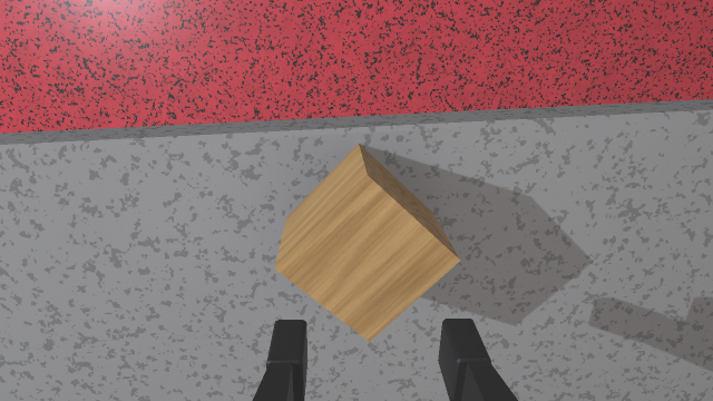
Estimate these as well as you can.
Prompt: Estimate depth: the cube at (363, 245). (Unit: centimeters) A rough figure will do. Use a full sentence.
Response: The cube at (363, 245) is at a depth of 15 centimetres.

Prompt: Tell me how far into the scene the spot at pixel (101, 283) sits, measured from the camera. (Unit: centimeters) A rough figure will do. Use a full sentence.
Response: The distance between the lens and the spot at pixel (101, 283) is 20 centimetres.

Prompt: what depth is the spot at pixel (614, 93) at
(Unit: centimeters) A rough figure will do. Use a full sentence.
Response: The depth of the spot at pixel (614, 93) is 114 centimetres.

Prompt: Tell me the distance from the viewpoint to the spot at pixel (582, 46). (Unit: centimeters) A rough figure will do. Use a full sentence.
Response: The distance between the lens and the spot at pixel (582, 46) is 109 centimetres.

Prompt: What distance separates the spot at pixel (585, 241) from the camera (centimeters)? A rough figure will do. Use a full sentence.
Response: The depth of the spot at pixel (585, 241) is 20 centimetres.

